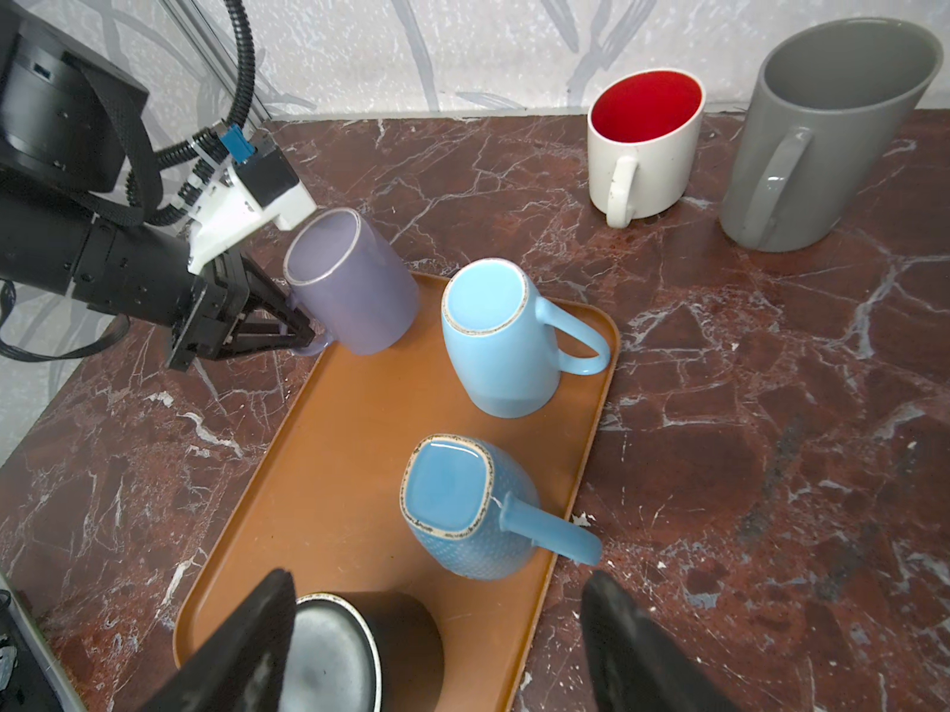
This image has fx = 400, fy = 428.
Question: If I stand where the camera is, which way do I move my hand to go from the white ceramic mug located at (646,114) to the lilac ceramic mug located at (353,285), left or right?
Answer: Left

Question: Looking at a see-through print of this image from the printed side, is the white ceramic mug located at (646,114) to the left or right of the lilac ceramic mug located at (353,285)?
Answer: Right

